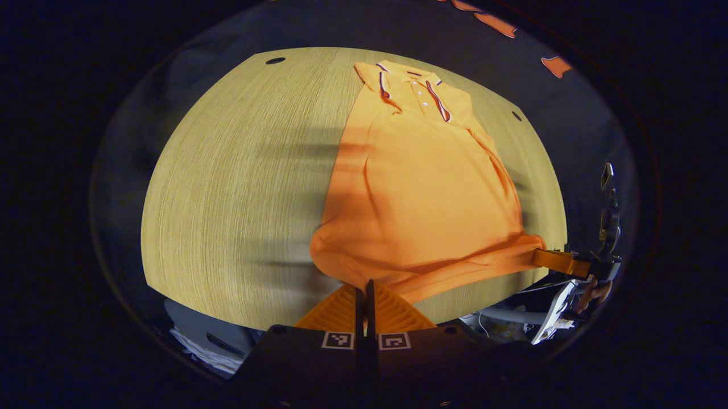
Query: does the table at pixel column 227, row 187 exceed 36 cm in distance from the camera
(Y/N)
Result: N
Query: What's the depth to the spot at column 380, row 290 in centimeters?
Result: 12.8 cm
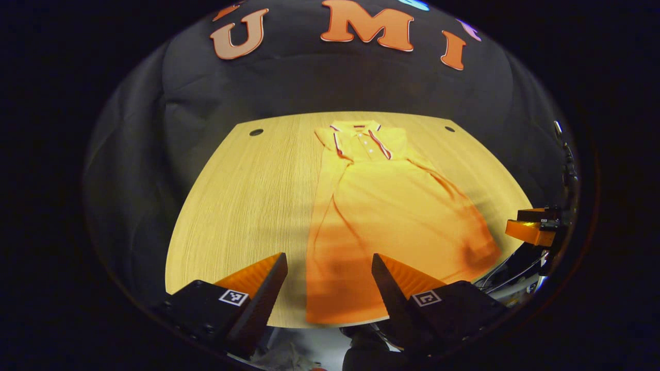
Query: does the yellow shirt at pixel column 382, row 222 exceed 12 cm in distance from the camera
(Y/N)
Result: Y
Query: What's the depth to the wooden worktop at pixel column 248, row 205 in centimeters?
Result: 28.6 cm
